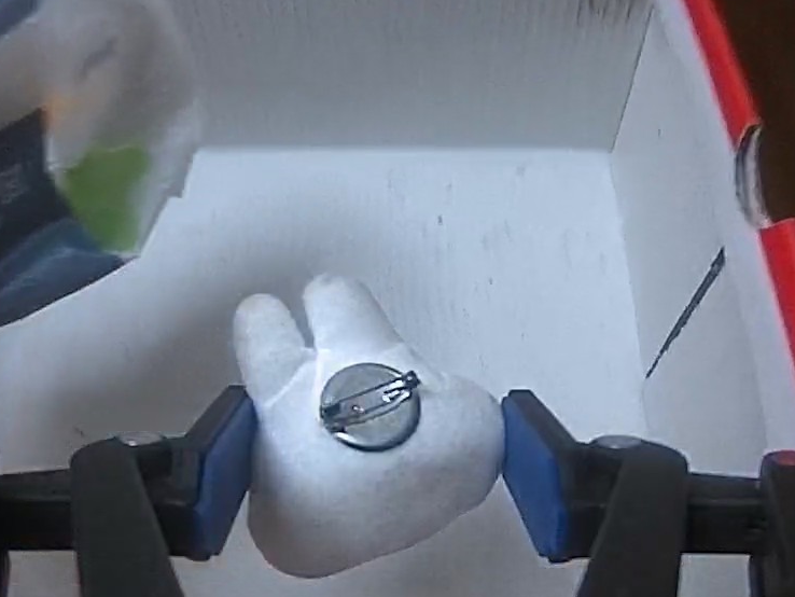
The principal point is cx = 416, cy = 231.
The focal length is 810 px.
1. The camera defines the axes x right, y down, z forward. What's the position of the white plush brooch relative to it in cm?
[-0.3, 3.5, 12.8]
